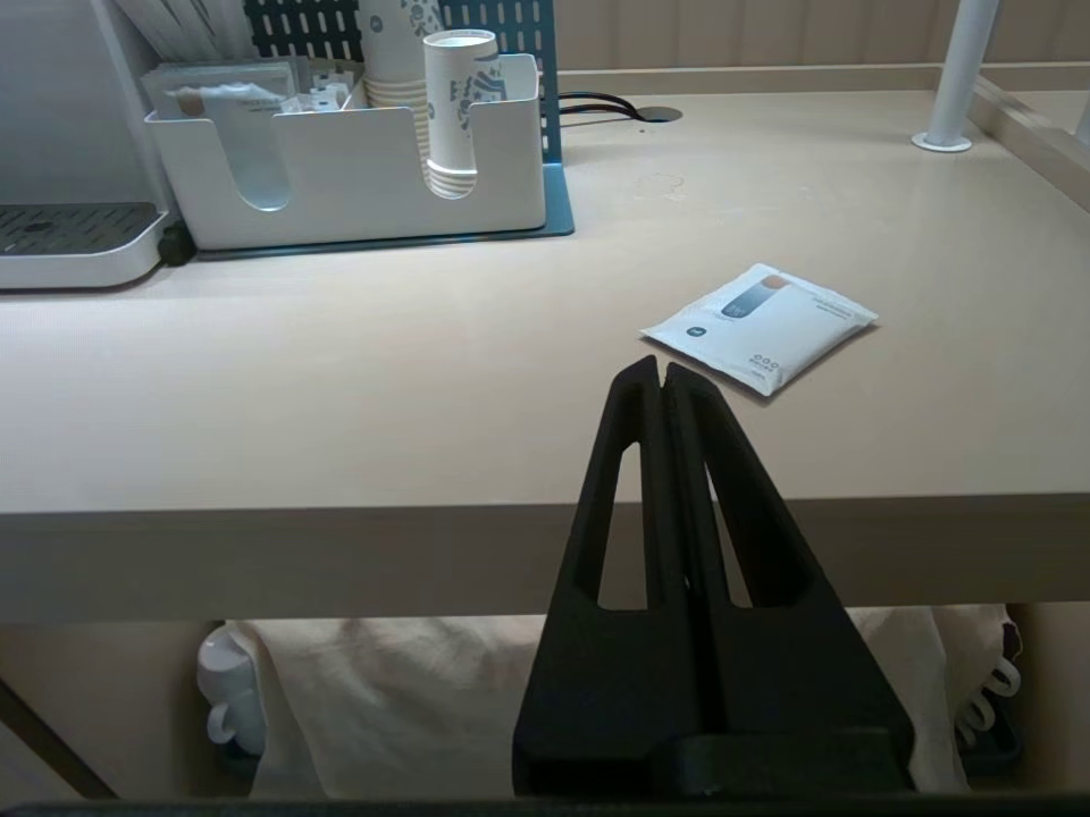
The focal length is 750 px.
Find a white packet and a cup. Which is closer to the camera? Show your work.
White packet: pixel (761, 327), depth: about 47.4 cm
Cup: pixel (463, 81), depth: about 52.8 cm
Compare the depths: 47.4 < 52.8
Answer: white packet
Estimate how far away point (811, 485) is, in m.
0.372
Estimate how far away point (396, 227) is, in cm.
58.1
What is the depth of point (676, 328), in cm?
47.6
